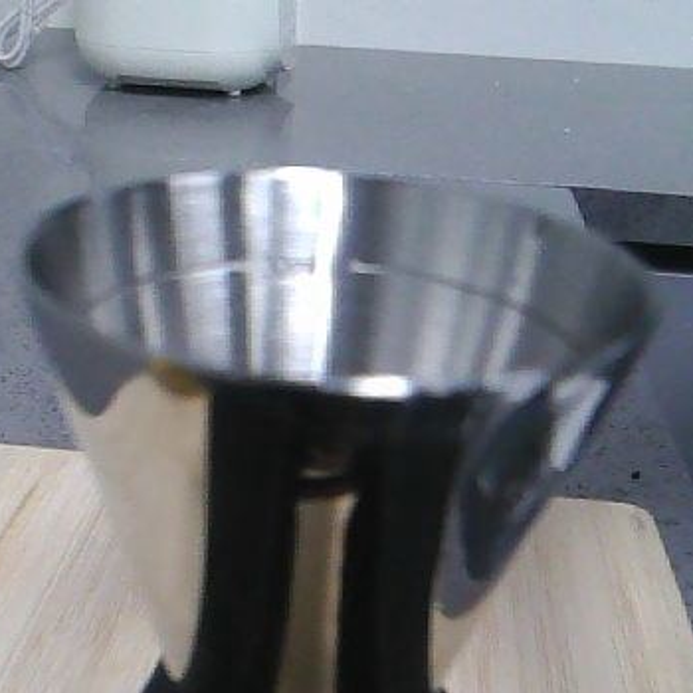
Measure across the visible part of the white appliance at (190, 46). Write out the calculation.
True span: about 20.5 cm
Edges: (80, 46), (292, 46)
Span in the image = 292 - 80 = 212 px
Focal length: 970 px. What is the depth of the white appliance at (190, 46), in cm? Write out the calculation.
Distance from the camera = focal length * true span / span in the image = 970 * 20.5 / 212 = 93.8 cm
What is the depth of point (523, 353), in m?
0.11
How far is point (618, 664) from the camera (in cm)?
26.7
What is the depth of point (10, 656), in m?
0.26
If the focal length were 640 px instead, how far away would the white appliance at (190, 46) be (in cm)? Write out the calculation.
Distance from the camera = focal length * true span / span in the image = 640 * 20.5 / 212 = 61.9 cm
